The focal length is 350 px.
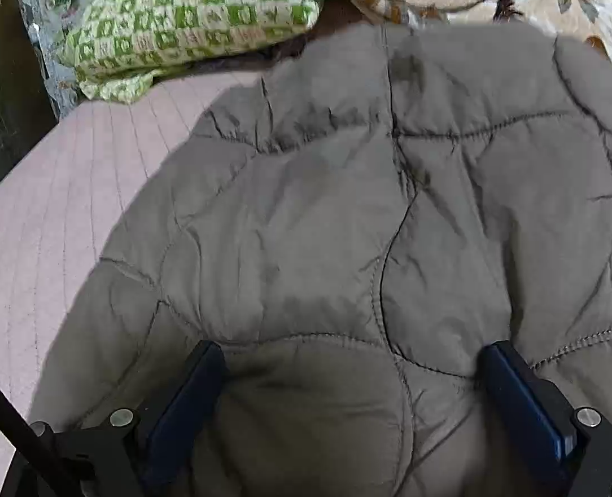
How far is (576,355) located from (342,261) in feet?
0.288

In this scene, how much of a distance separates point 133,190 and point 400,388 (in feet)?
1.065

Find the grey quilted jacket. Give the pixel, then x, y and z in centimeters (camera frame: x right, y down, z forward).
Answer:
(440, 220), at (4.9, -1.0, 12.0)

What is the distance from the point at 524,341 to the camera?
0.093m

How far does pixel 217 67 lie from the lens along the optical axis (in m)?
0.559

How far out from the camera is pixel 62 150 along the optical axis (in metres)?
0.448

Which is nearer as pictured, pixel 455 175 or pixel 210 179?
pixel 455 175

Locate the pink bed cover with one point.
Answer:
(44, 236)

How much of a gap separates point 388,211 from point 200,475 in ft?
0.373

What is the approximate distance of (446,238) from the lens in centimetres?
11.5

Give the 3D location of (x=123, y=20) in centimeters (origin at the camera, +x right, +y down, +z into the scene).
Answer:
(-33.4, -38.8, 44.8)

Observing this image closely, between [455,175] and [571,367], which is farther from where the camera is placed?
[455,175]

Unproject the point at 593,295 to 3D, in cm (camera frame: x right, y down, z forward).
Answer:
(9.7, 1.7, 8.8)

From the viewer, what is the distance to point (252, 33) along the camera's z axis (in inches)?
17.57

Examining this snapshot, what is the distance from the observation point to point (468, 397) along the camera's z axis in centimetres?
9.1

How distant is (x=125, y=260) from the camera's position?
14.1 centimetres

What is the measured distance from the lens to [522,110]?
12.8 cm

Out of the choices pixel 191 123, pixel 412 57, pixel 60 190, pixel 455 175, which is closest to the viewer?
pixel 455 175

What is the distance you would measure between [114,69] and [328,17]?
0.402 metres

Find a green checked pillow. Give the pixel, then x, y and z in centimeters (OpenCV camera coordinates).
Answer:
[187, 18], at (-19.7, -35.0, 43.1)
